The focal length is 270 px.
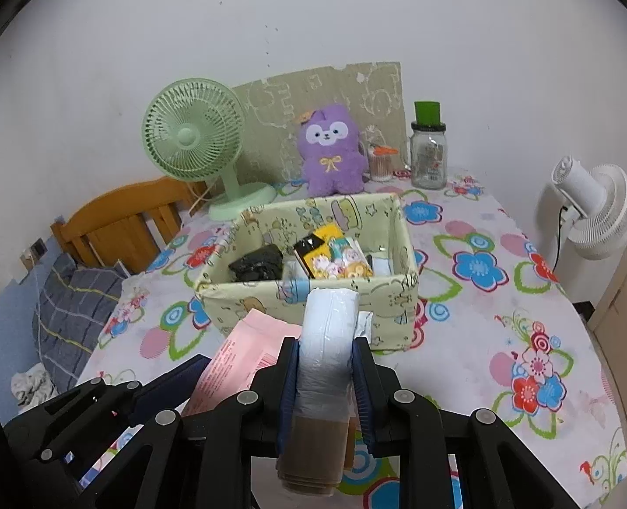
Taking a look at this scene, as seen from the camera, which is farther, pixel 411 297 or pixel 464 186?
pixel 464 186

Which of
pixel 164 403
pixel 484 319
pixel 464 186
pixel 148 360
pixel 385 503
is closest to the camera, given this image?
pixel 164 403

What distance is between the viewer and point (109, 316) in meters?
0.708

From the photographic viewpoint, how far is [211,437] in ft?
0.183

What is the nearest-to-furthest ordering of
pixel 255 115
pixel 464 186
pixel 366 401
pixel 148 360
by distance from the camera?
1. pixel 366 401
2. pixel 148 360
3. pixel 464 186
4. pixel 255 115

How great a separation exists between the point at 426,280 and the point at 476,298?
0.068 meters

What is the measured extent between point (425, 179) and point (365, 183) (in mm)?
140

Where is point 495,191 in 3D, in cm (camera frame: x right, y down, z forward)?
(50.8, -19.1, 62.3)

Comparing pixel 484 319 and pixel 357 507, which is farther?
pixel 484 319

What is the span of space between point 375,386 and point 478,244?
0.357 meters

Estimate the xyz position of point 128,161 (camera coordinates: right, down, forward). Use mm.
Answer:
(-594, -314, 683)

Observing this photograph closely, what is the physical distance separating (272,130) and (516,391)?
27.33 inches

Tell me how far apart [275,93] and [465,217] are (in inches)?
19.95

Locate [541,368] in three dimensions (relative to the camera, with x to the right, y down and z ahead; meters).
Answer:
(0.227, 0.108, 0.178)

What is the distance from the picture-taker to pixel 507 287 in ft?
0.893

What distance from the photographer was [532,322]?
0.734 ft

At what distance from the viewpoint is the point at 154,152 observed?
45.1 cm

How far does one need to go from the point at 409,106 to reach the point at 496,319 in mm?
527

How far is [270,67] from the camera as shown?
52.8 cm

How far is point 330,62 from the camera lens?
51.0cm

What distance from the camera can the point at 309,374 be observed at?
0.104 m

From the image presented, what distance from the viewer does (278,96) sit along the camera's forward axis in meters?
0.572
